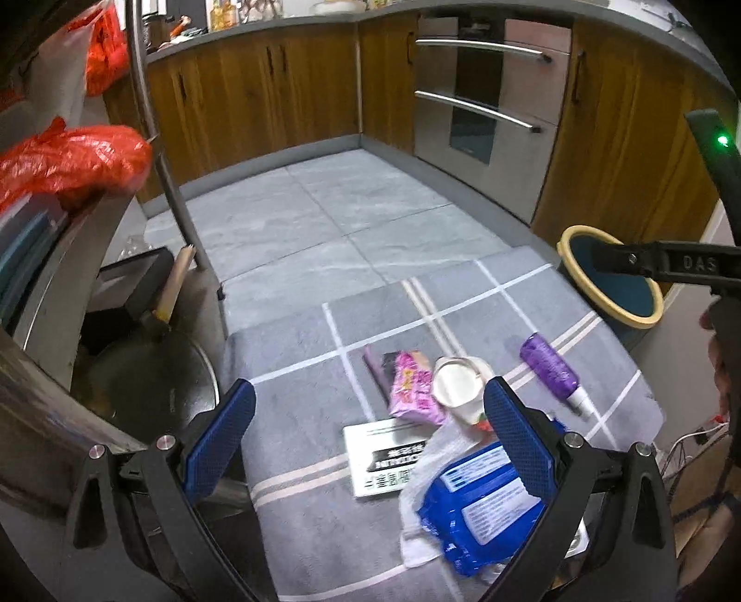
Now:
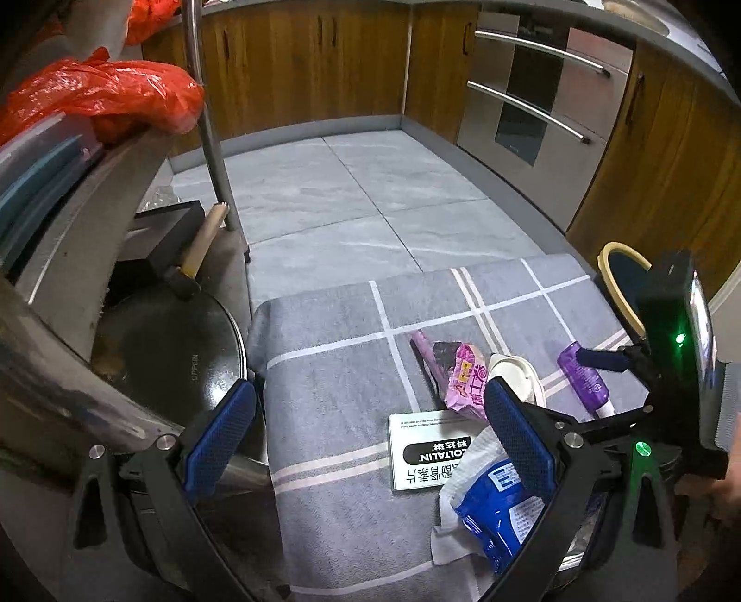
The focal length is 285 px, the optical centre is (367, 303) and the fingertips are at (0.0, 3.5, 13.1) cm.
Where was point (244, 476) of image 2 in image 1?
[227, 495]
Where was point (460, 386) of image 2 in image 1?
[403, 393]
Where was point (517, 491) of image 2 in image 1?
[470, 490]
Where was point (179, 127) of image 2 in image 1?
[130, 188]
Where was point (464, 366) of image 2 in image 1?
[406, 373]
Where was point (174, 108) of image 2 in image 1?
[121, 174]
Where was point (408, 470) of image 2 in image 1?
[366, 477]
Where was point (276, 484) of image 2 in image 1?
[254, 499]
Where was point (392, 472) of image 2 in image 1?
[352, 480]
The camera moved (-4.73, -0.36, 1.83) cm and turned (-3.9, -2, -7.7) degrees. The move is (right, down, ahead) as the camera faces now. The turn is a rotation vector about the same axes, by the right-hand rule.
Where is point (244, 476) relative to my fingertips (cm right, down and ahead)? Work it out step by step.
In image 1: (227, 495)
Lens distortion: too large to triangulate
Depth ≈ 19.8 cm
Right of the camera ≈ -10.7 cm
Down from the camera ≈ 15.0 cm
From the fingertips = (right, down, depth) − fingertips = (-10.7, 15.0, 19.8) − (0.0, 3.5, 13.1) = (-10.7, 11.5, 6.7) cm
If I closed now, would that point be between the fingertips? no
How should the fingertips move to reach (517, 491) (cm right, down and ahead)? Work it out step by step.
In image 1: (470, 490)
Lens distortion: too large to triangulate
Depth ≈ 15.6 cm
Right of the camera ≈ 11.1 cm
Down from the camera ≈ 14.0 cm
From the fingertips = (right, down, depth) − fingertips = (11.1, 14.0, 15.6) − (0.0, 3.5, 13.1) = (11.1, 10.5, 2.5) cm
If I closed now, would that point be between the fingertips? no
